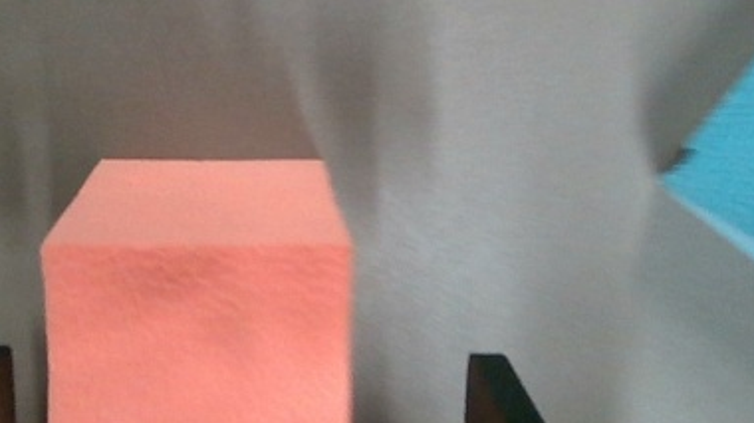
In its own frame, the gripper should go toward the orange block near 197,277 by 0.7 cm left and 3.2 cm up.
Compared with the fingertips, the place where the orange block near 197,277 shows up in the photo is higher.
